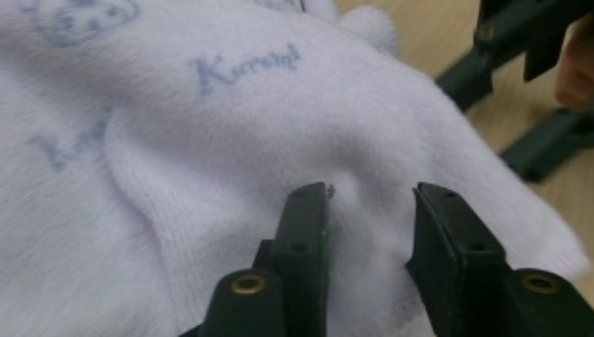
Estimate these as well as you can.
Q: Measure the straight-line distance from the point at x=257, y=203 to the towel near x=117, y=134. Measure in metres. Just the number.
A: 0.048
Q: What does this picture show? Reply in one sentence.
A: A close-up of a pale, soft fabric with blue printed lettering and a drawing on it, with black gripper jaws reaching toward it.
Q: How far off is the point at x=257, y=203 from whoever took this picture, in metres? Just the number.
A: 0.126
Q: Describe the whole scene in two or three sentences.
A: A whitish, slightly lavender fabric lies rumpled and folded on a light brown surface, with blue lettering and part of a blue drawing printed on it. Two black gripper jaws reach in from the bottom edge, on either side of a raised fold. At the upper right, more black mechanical parts are visible, and the image is somewhat blurry.
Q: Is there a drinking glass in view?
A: No, there isn't.
